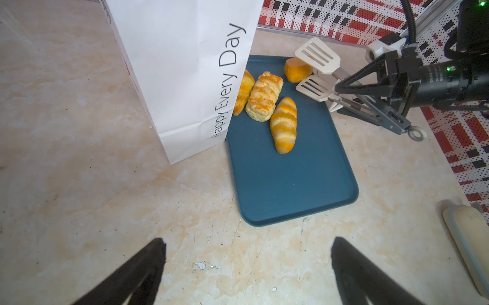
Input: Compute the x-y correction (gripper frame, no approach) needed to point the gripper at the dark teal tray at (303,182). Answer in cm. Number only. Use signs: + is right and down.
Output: (11.8, 12.9)
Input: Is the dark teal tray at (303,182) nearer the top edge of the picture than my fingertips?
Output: yes
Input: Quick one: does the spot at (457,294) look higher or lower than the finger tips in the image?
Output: lower
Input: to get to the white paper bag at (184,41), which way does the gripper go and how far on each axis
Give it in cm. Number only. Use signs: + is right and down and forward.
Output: (-4.8, -9.9, 9.4)
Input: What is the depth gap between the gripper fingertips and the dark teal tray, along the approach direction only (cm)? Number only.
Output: 23.0
